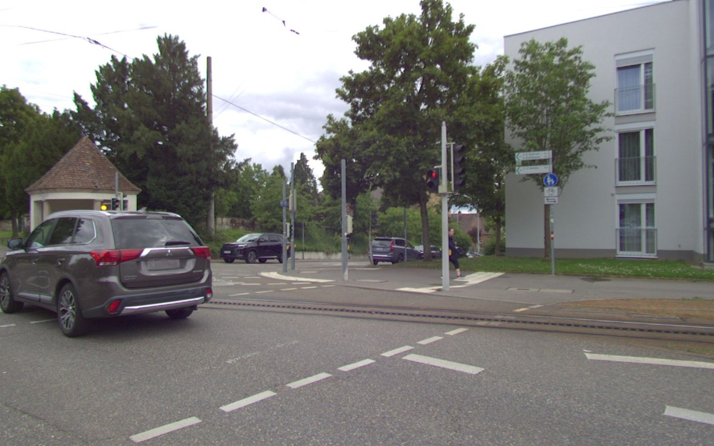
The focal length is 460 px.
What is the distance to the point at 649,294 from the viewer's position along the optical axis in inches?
452

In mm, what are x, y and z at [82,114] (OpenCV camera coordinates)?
(-15867, -6091, 25121)

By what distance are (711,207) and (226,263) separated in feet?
52.8

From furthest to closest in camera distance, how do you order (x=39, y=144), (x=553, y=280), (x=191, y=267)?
(x=39, y=144), (x=553, y=280), (x=191, y=267)

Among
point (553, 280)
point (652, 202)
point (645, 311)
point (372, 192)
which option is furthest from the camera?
point (372, 192)

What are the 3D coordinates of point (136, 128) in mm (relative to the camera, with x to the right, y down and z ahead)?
(-12010, -4975, 23884)

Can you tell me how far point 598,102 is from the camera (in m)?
19.0

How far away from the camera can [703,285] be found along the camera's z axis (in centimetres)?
1283

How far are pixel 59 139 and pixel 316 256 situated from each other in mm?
19010

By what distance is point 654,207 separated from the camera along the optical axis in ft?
60.7

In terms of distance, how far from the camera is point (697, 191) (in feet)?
55.7

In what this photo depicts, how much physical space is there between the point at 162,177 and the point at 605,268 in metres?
23.8

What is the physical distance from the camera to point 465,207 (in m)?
29.2

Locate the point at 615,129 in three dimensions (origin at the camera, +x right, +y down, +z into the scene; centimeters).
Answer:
(1010, -358, 1873)

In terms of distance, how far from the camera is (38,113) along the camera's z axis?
113ft

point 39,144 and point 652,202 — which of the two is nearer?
point 652,202

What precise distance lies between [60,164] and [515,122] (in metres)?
22.7

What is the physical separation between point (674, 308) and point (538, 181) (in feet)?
38.5

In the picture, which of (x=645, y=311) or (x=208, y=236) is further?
(x=645, y=311)

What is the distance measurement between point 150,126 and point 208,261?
82.1 ft

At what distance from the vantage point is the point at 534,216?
2017 cm

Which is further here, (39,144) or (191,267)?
(39,144)

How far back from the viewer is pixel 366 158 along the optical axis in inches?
667
